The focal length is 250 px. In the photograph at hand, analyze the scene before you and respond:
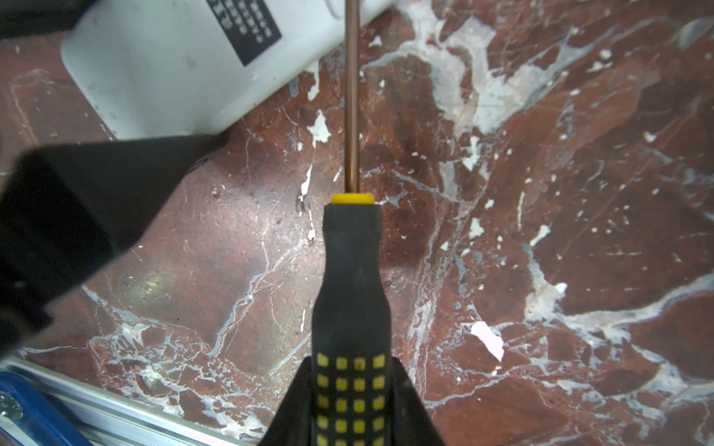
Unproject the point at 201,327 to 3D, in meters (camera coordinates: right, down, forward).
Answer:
(-0.091, 0.060, 0.158)

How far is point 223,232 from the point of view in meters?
0.133

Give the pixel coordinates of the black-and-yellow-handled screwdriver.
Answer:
(350, 270)

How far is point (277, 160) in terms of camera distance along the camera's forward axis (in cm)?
11.7

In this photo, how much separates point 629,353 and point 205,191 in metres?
0.229

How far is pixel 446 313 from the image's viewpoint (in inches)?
5.24

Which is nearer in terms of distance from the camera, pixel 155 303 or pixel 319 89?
pixel 319 89

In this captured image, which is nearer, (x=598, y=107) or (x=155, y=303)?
(x=598, y=107)

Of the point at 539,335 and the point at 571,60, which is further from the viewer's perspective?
the point at 539,335

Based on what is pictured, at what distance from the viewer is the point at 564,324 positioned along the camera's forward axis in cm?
12.7

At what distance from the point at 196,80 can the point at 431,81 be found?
8.9cm

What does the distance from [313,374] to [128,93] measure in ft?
0.380

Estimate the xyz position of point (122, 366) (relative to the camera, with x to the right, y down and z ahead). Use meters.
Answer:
(-0.161, 0.095, 0.180)

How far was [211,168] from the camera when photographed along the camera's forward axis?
123 millimetres

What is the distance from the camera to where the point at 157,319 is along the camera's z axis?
0.160m

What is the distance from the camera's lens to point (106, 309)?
0.533 ft

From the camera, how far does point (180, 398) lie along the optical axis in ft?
0.601

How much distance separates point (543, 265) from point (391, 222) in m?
0.074
